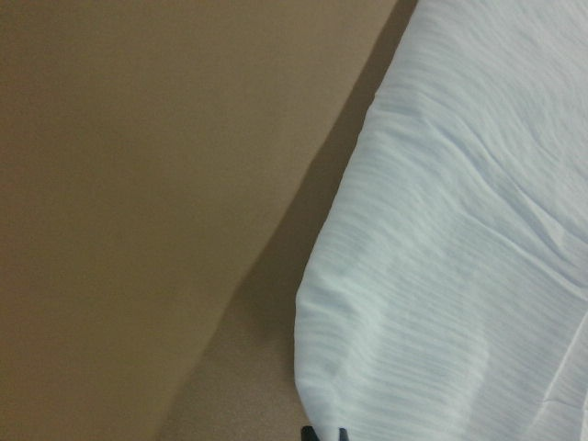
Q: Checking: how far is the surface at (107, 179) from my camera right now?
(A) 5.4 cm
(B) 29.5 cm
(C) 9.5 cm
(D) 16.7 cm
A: (D)
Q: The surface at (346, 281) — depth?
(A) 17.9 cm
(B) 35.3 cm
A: (A)
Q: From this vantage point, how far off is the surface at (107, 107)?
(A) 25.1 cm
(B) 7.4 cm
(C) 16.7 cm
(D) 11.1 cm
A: (C)
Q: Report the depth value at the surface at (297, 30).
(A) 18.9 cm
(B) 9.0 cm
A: (A)
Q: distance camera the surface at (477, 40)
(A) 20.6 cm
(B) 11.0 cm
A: (A)
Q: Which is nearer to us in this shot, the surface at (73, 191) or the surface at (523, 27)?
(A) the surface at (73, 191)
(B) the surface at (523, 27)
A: (A)
